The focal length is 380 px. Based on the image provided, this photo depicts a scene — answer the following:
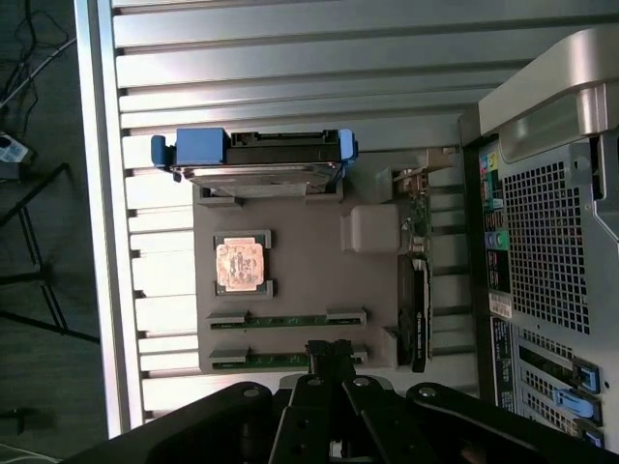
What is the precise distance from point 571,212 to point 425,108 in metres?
0.180

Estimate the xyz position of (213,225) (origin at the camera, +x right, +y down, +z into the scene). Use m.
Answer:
(-0.091, -0.011, 0.364)

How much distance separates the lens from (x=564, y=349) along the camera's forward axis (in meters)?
0.261

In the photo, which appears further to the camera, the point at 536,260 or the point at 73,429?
the point at 73,429

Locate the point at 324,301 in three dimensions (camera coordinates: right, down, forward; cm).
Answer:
(1.5, 6.1, 36.4)

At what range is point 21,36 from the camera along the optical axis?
1197mm

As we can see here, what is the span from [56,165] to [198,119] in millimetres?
1077

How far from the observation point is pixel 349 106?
373 mm

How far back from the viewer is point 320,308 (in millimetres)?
364

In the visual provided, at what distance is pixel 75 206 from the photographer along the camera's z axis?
119.0 cm

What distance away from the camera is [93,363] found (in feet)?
3.954

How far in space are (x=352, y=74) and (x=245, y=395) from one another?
0.345 meters

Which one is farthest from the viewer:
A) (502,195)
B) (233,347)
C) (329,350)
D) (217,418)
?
(233,347)

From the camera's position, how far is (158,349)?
14.66 inches

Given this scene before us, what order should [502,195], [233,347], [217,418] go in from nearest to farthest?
[217,418], [502,195], [233,347]

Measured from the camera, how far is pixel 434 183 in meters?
0.374

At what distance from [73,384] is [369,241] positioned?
52.94 inches

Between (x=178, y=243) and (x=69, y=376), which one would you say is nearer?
(x=178, y=243)

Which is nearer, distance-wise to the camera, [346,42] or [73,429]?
[346,42]

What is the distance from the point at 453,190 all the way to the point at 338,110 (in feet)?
0.452

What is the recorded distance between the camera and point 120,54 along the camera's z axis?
1.227 ft

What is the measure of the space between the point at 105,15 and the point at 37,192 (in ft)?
3.107

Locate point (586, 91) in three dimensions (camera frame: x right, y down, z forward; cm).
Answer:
(15.8, -8.3, 21.4)
